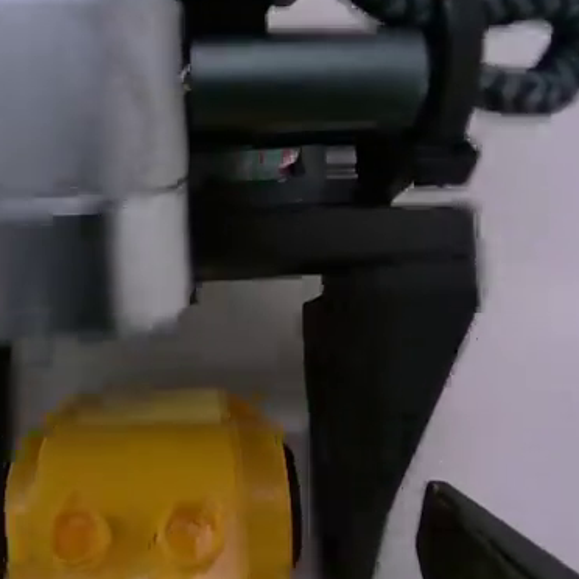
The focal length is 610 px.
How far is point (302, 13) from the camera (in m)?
0.270
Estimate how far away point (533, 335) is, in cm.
17.6
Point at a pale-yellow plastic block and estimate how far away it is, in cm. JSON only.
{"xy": [148, 514], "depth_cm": 9.1}
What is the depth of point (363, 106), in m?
0.081
